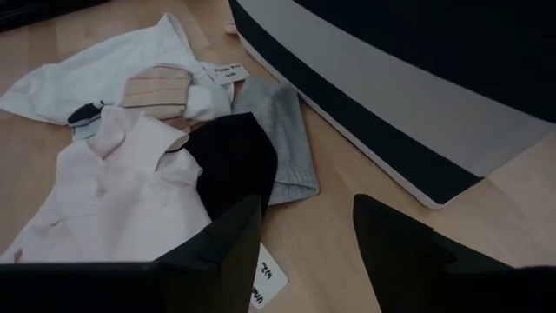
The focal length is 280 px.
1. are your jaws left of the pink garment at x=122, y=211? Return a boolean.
False
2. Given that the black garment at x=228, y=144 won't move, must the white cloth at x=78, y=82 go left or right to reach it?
Right
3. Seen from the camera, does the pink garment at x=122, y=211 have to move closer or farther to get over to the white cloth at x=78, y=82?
Farther
